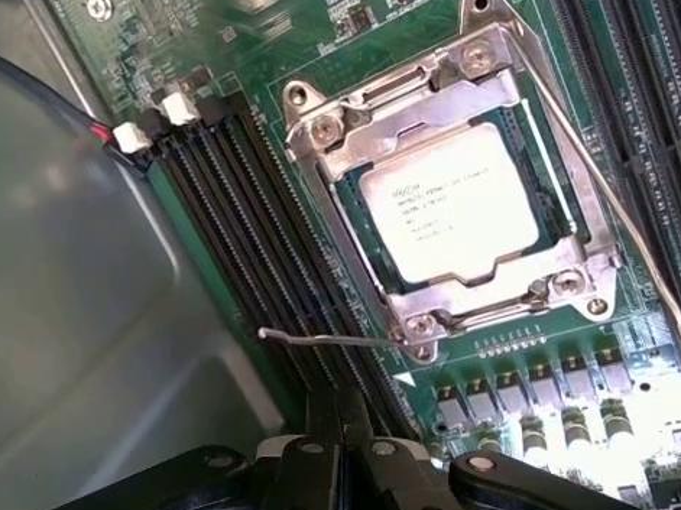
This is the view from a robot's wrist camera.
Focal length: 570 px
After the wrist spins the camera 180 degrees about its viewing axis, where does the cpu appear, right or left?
Left.
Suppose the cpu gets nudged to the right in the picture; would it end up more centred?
No.
